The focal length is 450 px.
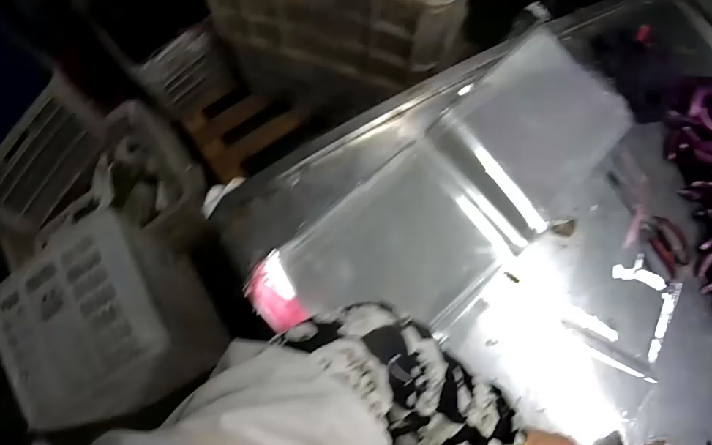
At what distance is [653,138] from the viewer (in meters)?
0.620

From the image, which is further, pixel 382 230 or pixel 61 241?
pixel 61 241

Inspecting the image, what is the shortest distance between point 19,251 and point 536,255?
1392 mm

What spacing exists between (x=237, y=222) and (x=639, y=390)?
23.58 inches

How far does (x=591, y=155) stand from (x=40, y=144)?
3.990 ft

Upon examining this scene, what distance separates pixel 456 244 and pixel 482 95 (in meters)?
0.230

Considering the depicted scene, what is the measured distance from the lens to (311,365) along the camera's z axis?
24.2 centimetres

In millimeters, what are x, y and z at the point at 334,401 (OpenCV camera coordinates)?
(-10, 89, 214)

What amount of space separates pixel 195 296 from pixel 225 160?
1.437 ft

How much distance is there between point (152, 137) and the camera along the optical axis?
1.203m

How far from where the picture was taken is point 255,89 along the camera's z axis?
1355mm

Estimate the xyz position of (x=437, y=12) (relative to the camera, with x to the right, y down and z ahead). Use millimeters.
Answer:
(158, -408, 793)

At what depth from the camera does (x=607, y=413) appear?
0.503m

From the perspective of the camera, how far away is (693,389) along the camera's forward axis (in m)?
0.507

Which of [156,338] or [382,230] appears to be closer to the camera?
[382,230]

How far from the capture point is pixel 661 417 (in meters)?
0.502

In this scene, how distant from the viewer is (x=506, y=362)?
0.521 metres

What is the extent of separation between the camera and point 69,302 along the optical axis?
2.505 feet

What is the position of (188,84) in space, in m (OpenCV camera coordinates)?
(-0.530, -0.455, 1.332)

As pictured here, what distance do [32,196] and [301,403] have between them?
4.034ft
